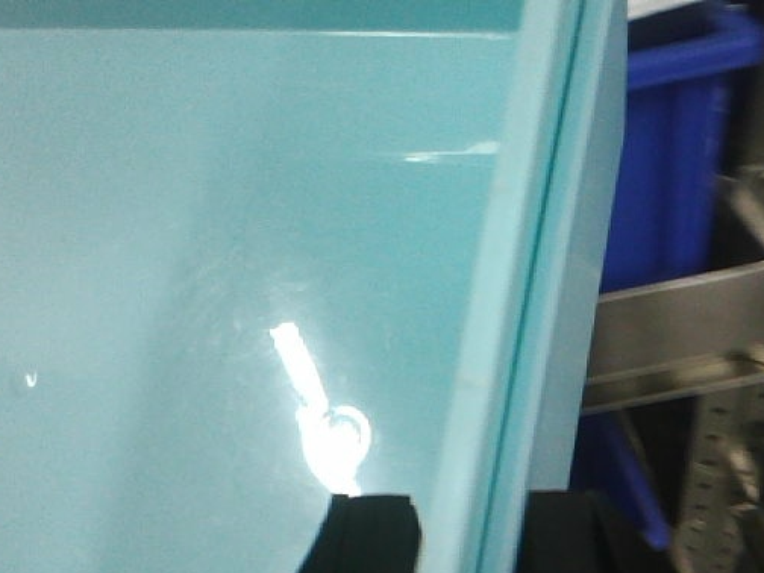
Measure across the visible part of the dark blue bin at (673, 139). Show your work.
Physical size: about 16.1 cm
Edges: (632, 286), (702, 36)
Size in the image = sqrt((702 - 632)^2 + (286 - 36)^2) = 260 px
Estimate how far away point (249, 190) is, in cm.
20.6
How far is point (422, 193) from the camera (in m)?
0.195
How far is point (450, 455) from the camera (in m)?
0.118
